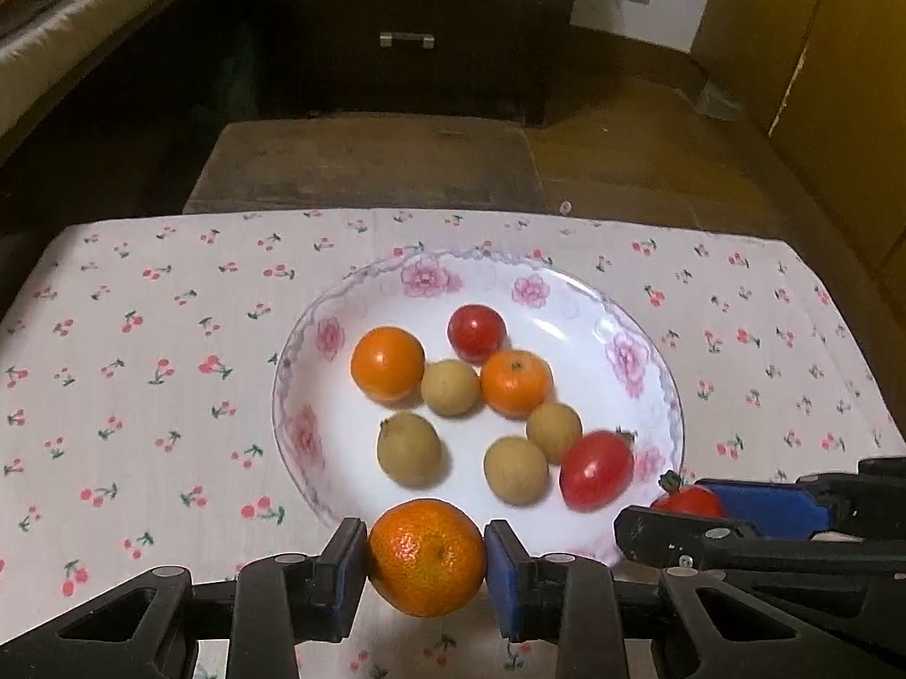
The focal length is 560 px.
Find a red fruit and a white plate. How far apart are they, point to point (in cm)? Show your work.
Red fruit: at (476, 332), depth ≈ 27.4 cm
White plate: at (610, 373), depth ≈ 28.0 cm
Gap across the image ≈ 7.3 cm
Depth gap = 28.0 - 27.4 = 0.6 cm
Straight-line distance = sqrt(gap across the image^2 + depth gap^2) = sqrt(7.3^2 + 0.6^2) = 7.3 cm
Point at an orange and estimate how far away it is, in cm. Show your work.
Pixel: (426, 562)
Edge pixels: (426, 498), (426, 616)
Span in the image = 616 - 498 = 118 px
True span ≈ 3.2 cm
Depth = focal length * true span / span in the image = 560 * 3.2 / 118 = 15.2 cm
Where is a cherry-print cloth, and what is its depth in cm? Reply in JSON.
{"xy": [108, 444], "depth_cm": 24.7}
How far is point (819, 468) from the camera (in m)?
0.27
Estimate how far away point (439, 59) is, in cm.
86.8
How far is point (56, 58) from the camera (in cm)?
30.2
